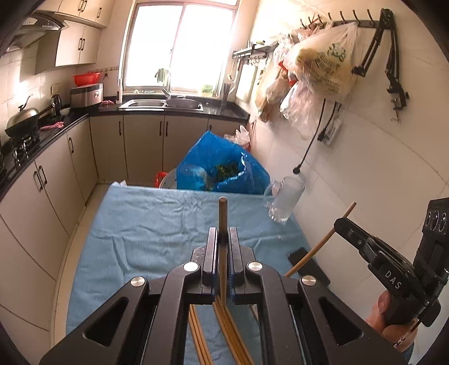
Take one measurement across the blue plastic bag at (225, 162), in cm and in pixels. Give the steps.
Real size ~ 38.9 cm
Opposite edges: (183, 159), (261, 165)
Size in pixels = sqrt((261 - 183)**2 + (165 - 159)**2) = 78 px
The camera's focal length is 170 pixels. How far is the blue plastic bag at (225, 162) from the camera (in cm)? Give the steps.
Depth = focal length * real size / size in pixels = 170 * 38.9 / 78 = 84.8 cm
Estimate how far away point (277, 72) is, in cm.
78.8
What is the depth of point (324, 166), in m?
0.62
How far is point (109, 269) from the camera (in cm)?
32.1
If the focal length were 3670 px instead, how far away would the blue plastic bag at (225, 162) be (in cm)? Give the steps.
Depth = focal length * real size / size in pixels = 3670 * 38.9 / 78 = 1830.3 cm
